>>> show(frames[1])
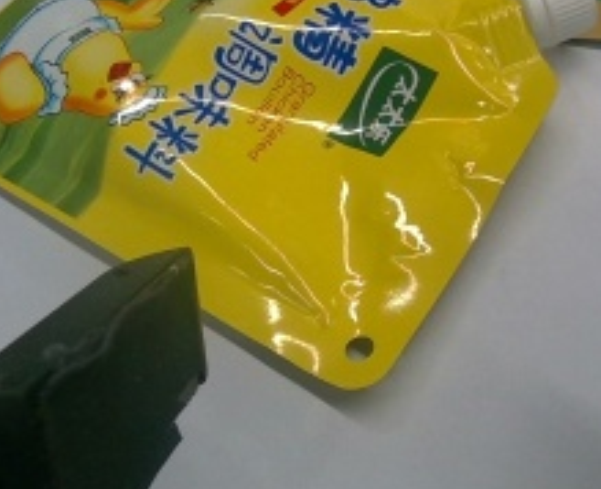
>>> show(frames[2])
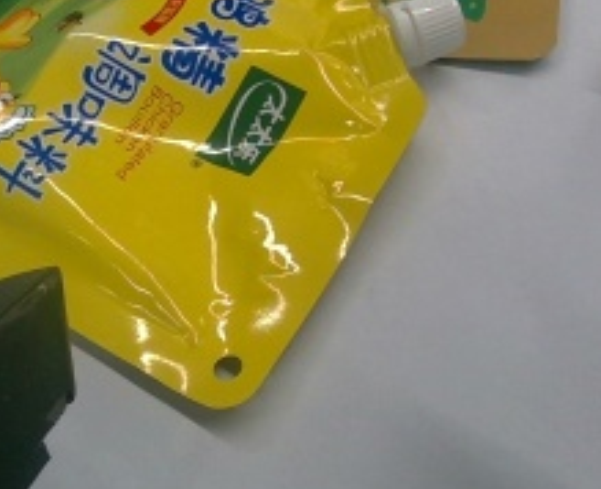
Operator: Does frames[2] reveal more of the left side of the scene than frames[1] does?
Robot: No
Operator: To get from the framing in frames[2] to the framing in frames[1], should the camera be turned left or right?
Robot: Left
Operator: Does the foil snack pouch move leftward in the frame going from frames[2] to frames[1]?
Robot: No
